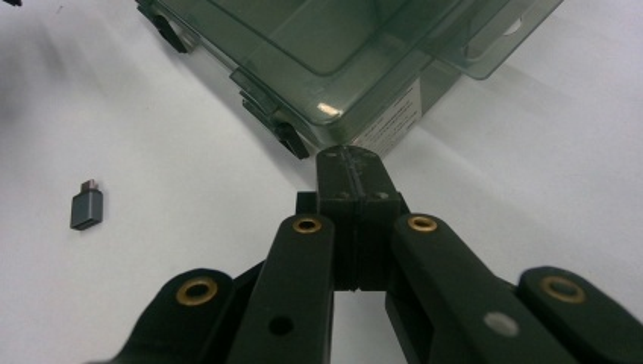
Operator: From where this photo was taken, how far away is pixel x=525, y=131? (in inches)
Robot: It's roughly 4.8 in from the lens.
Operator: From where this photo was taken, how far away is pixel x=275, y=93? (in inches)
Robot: It's roughly 4.2 in from the lens.
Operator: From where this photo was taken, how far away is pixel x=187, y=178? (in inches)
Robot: It's roughly 6.5 in from the lens.
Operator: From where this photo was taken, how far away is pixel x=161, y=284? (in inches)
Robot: It's roughly 5.7 in from the lens.
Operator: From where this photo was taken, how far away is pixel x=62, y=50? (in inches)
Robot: It's roughly 10.1 in from the lens.
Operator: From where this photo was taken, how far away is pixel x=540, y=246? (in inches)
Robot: It's roughly 4.2 in from the lens.
